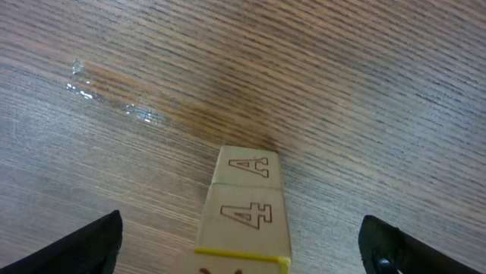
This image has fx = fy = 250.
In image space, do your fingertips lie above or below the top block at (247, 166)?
below
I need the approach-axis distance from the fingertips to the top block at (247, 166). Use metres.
0.024 metres
